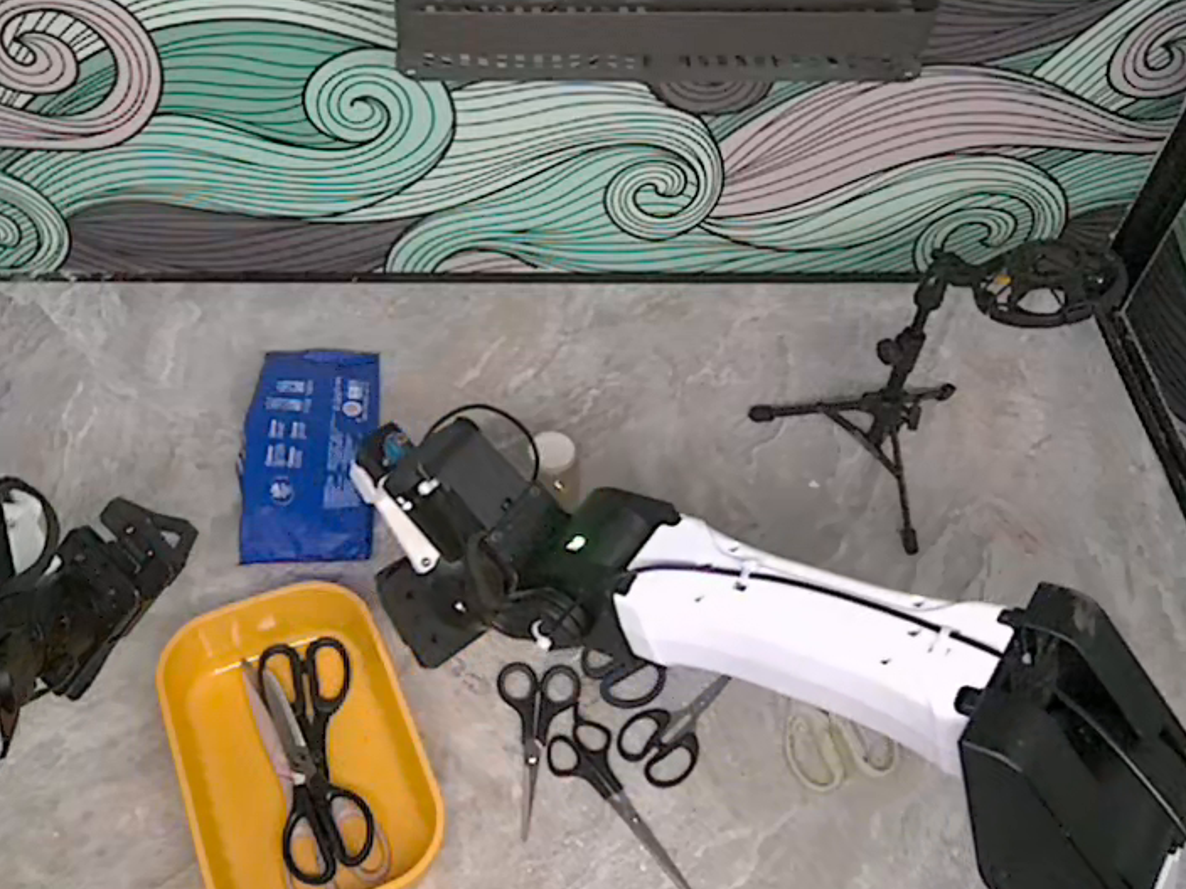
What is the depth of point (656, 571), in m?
0.60
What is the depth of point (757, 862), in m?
0.87
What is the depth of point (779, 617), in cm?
55.9
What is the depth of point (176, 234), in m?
1.25
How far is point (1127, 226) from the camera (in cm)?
122.5
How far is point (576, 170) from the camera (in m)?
1.19
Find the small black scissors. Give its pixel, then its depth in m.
(667, 743), 0.923 m
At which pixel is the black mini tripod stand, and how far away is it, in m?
(1075, 287), 0.835 m
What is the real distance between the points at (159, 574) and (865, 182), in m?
0.78
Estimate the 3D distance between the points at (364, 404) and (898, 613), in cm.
64.3
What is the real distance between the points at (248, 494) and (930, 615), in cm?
65.2
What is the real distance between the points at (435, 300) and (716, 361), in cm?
28.3
